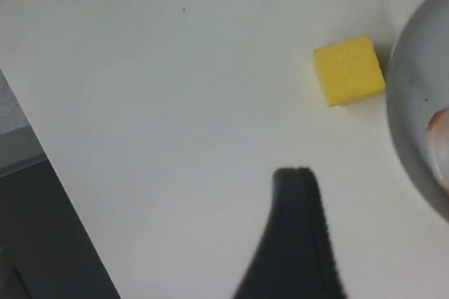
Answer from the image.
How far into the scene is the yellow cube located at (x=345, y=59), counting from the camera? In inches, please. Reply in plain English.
The yellow cube located at (x=345, y=59) lies at roughly 14.7 inches from the camera.
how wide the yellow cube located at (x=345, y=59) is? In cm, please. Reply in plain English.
To grasp the yellow cube located at (x=345, y=59), the gripper must open about 3.7 centimeters.
